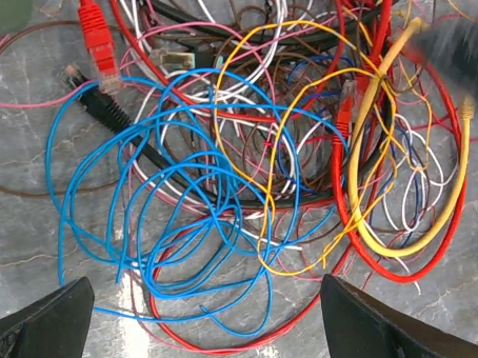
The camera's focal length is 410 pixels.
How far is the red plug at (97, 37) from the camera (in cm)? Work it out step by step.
Actual size ≈ 1.3 cm
Edges: (84, 41), (111, 34)
Apparent size = √((111 − 84)² + (41 − 34)²) = 28 px
Distance = focal length × actual size / apparent size = 410 × 1.3 / 28 = 19.0 cm
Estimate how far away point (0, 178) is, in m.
0.21
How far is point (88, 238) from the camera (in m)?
0.22
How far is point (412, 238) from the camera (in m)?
0.35
